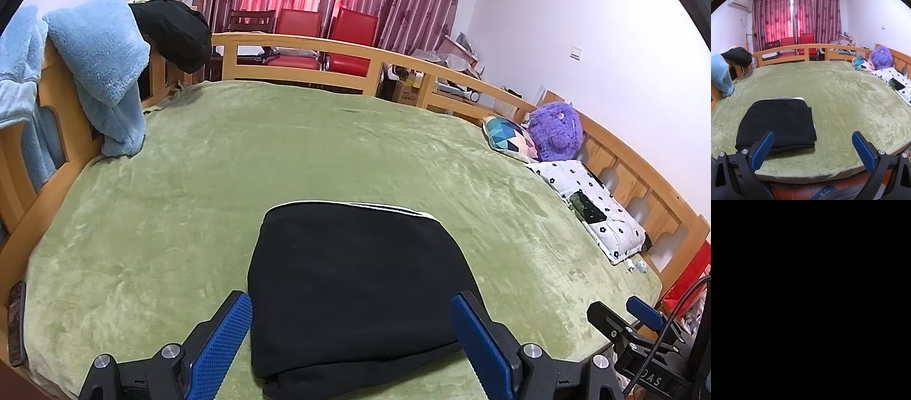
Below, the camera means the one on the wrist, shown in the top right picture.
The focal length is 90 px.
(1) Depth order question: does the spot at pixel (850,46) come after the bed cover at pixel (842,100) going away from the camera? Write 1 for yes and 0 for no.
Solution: 1
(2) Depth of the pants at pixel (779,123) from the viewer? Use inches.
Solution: 13.1 inches.
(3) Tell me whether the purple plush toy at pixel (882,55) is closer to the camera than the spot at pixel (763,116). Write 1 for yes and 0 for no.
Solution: 0
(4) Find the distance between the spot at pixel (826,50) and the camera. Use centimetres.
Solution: Depth: 112.1 centimetres.
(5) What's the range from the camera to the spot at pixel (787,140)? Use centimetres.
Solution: About 27.7 centimetres from the camera.
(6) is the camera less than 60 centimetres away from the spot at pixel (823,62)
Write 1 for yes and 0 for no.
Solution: 0
